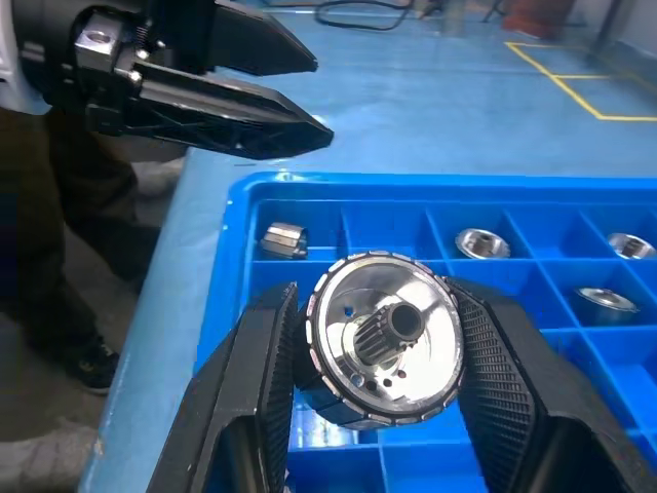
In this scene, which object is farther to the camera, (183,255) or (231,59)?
(183,255)

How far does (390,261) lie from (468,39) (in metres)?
0.820

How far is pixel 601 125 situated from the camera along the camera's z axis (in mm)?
510

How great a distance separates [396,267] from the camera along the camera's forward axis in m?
0.095

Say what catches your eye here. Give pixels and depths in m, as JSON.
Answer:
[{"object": "shiny metal roller", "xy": [386, 340], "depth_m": 0.082}]

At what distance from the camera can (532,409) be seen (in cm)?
6.3

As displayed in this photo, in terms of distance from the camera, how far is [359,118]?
470 mm

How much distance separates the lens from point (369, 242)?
27.7cm

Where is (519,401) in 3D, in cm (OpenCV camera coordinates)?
(3.2, 2.6, 6.6)

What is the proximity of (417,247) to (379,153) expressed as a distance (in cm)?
16.7

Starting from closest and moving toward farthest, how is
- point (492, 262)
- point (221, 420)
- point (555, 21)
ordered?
1. point (221, 420)
2. point (492, 262)
3. point (555, 21)

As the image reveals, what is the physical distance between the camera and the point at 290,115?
15.8cm

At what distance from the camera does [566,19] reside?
2.534 ft

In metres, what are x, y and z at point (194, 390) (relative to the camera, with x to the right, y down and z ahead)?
(-0.022, 0.024, 0.068)

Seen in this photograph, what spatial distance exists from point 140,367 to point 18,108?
5.27 inches

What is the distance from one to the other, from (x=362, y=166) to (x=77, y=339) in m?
0.766

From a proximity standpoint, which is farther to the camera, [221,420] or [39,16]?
[39,16]

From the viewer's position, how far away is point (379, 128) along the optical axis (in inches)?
17.86
